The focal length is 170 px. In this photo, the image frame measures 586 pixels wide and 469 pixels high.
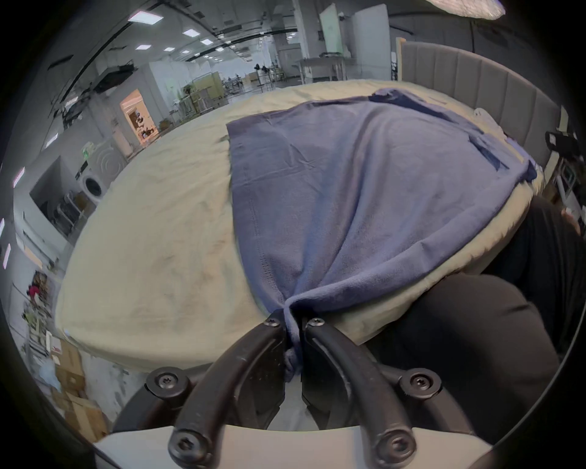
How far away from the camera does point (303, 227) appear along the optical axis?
14.5 centimetres

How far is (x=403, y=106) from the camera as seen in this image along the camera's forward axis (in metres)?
0.33

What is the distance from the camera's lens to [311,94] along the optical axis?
50.2 cm

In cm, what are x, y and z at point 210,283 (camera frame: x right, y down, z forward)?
(-7.0, 4.1, 13.3)

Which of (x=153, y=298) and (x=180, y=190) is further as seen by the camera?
(x=180, y=190)

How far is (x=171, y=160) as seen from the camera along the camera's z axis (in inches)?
14.00

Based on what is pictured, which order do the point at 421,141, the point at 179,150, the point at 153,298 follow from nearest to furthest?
the point at 153,298, the point at 421,141, the point at 179,150

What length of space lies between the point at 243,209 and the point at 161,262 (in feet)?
0.37

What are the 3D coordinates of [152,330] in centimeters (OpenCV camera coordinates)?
(-13.2, 9.0, 11.1)

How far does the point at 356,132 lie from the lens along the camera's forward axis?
22.0cm

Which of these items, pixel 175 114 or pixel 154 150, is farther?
pixel 175 114

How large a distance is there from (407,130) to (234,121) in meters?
0.36

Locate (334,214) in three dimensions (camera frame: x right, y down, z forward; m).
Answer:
(0.035, -0.017, 0.143)

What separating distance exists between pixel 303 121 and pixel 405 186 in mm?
245

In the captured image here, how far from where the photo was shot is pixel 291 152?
21.8 centimetres

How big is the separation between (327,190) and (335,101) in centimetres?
36.1

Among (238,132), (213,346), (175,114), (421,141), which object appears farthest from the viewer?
(175,114)

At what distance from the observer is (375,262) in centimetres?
11.7

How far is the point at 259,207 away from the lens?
6.54 inches

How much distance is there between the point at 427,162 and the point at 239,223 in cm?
24.4

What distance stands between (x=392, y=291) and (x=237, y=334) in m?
0.12

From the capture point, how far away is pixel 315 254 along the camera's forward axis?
0.13 metres

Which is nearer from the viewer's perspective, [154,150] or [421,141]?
[421,141]
